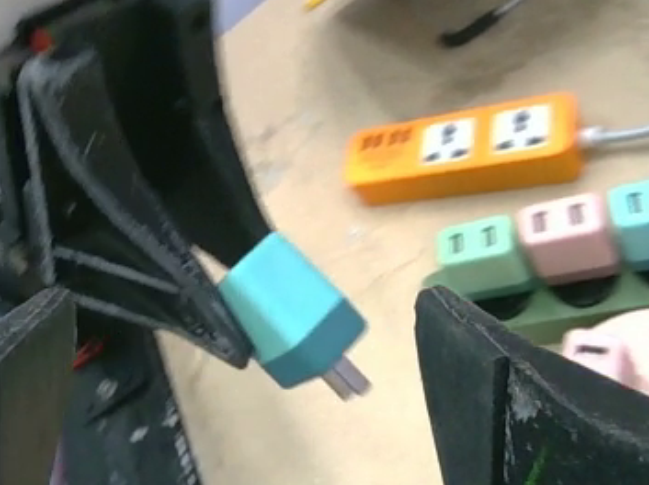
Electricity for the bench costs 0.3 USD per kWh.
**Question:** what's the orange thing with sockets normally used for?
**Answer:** Powering several plugged-in devices

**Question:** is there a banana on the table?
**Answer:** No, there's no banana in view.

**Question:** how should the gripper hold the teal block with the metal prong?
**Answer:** Grip it by the teal body and keep the metal prong clear.

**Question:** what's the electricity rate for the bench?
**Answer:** 0.3 USD per kWh

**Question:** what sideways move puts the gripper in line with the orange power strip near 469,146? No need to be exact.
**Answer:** Right 15 cm.

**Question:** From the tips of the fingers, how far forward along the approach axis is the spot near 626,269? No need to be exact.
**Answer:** 14 cm.

